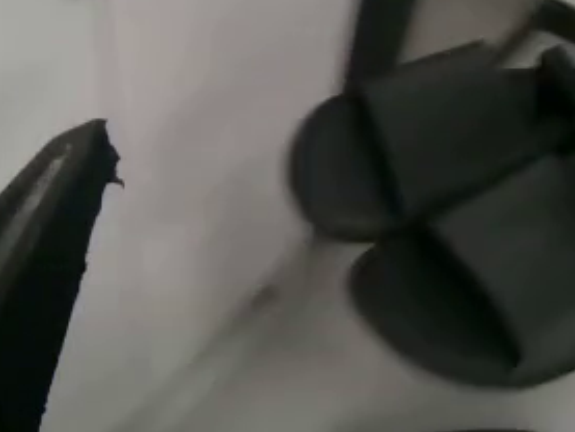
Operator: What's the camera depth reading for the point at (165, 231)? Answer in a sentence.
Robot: In camera coordinates, the point at (165, 231) has a depth of 42.1 cm.
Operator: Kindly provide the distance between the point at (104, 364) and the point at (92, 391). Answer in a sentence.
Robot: The point at (104, 364) and the point at (92, 391) are 2.0 cm apart.
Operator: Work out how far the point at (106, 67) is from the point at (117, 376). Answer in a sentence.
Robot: As the crow flies, the point at (106, 67) to the point at (117, 376) is 23.1 cm.
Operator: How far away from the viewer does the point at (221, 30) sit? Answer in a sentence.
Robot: The distance between the lens and the point at (221, 30) is 37.4 cm.
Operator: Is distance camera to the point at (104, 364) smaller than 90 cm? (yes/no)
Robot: Yes
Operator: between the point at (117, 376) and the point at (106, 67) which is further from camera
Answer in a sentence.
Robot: Seen from the camera, of the point at (117, 376) and the point at (106, 67) the further one is the point at (117, 376).
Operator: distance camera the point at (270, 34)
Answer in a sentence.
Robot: In camera coordinates, the point at (270, 34) has a depth of 42.3 cm.
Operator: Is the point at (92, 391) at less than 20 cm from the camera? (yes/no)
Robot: No
